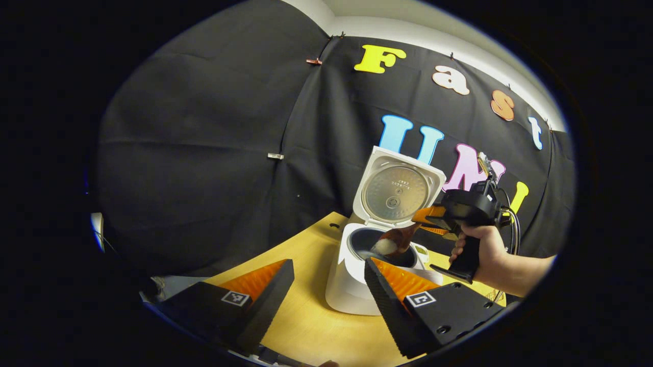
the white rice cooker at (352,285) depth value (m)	0.232
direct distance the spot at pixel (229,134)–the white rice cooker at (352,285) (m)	0.742
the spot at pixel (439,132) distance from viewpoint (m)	0.650
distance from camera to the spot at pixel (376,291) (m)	0.097
